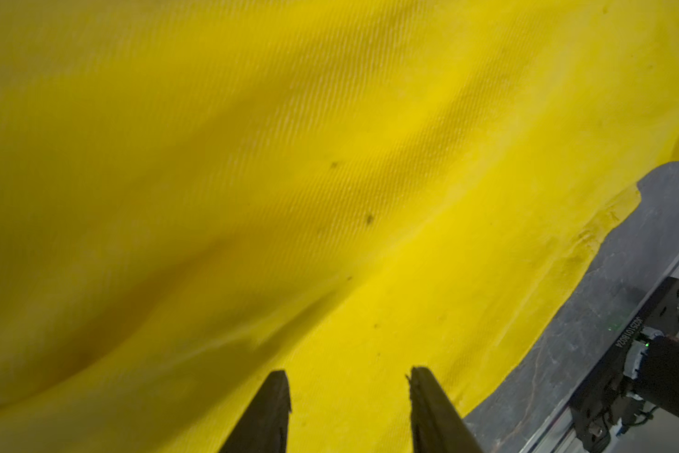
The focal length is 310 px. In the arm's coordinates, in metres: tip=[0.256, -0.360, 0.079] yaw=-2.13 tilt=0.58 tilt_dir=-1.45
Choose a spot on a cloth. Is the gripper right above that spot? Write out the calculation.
Cloth: pixel (306, 157)
Where the gripper would land: (300, 333)
Gap right in the image ≈ -0.003 m
Gap up in the image ≈ 0.067 m
Image right, in the arm's axes = (cos(yaw), sin(yaw)) = (cos(-2.13), sin(-2.13)) = (-0.531, -0.848)
Image up, in the arm's axes = (-sin(yaw), cos(yaw)) = (0.848, -0.531)
Move = gap right × image right + gap up × image up = -0.003 × (-0.531, -0.848) + 0.067 × (0.848, -0.531) = (0.058, -0.033) m
Target = tip + move = (0.256, -0.360) + (0.058, -0.033) = (0.314, -0.393) m
Distance to move = √(0.058² + (-0.033)²) = 0.067 m
Lined up (within 0.02 m)? 0.067 ≥ 0.02, so no
